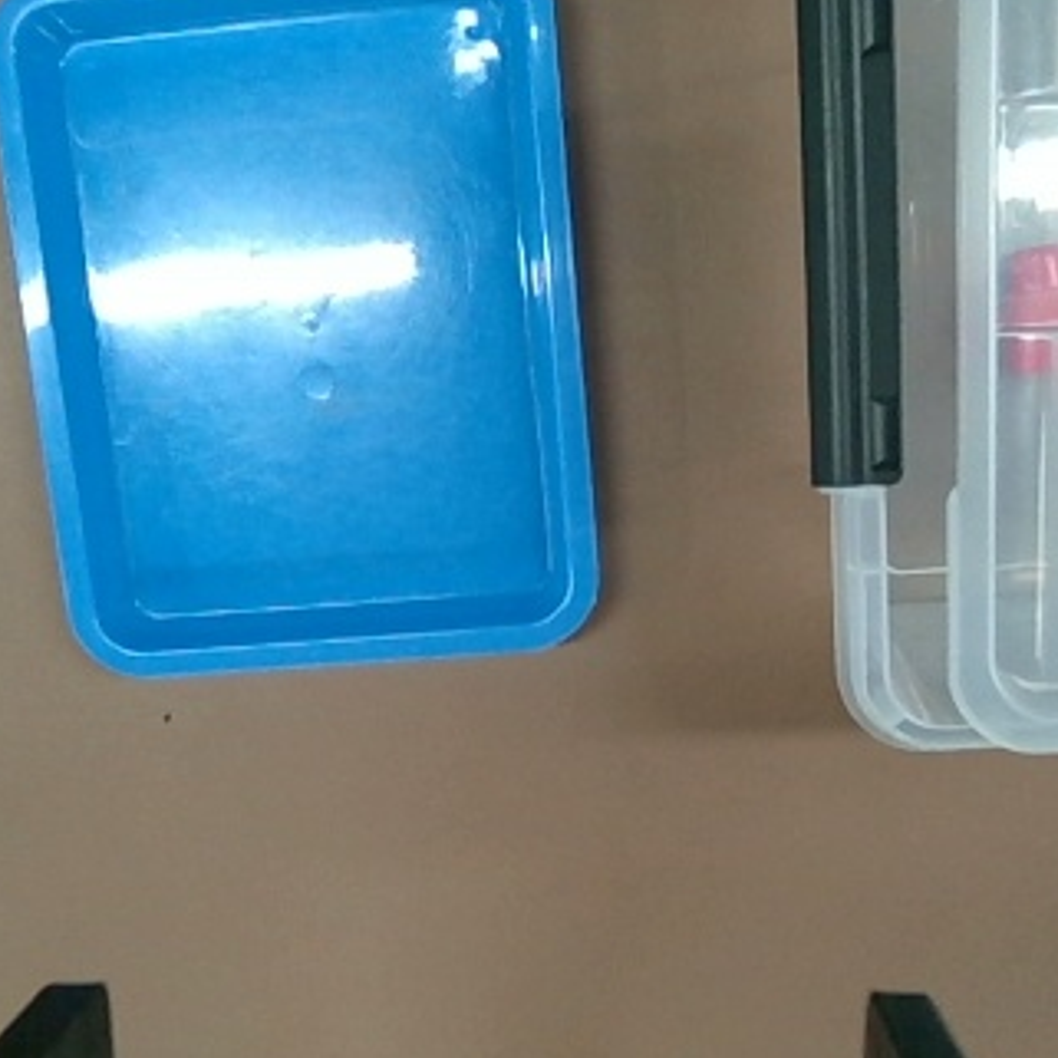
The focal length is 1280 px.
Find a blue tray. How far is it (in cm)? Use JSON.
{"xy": [288, 205], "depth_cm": 61.8}
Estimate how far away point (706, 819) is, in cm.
67.1
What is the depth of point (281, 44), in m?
0.603
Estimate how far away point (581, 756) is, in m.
0.666
